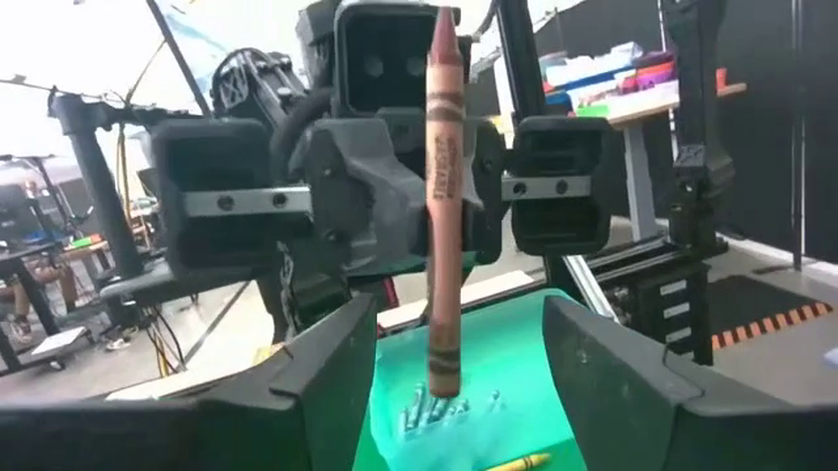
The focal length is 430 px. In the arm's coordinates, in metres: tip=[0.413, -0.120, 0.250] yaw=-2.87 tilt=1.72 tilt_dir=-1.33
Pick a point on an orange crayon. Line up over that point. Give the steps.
Orange crayon: at (443, 92)
Going straight down, the gripper lands at: (461, 313)
Gap right in the image ≈ 0.008 m (measured in the arm's xy plane; from this camera angle, the point appears left of the landing spot)
Gap up in the image ≈ 0.005 m
Image right, in the arm's axes = (cos(yaw), sin(yaw)) = (cos(-2.87), sin(-2.87)) = (-0.963, -0.268)
Image up, in the arm's axes = (-sin(yaw), cos(yaw)) = (0.268, -0.963)
Move = gap right × image right + gap up × image up = 0.008 × (-0.963, -0.268) + 0.005 × (0.268, -0.963) = (-0.006, -0.007) m
New position = tip + move = (0.413, -0.120) + (-0.006, -0.007) = (0.407, -0.127) m
Length of the move = √((-0.006)² + (-0.007)²) = 0.009 m
Already lined up (within 0.02 m)? 0.009 < 0.02, so yes
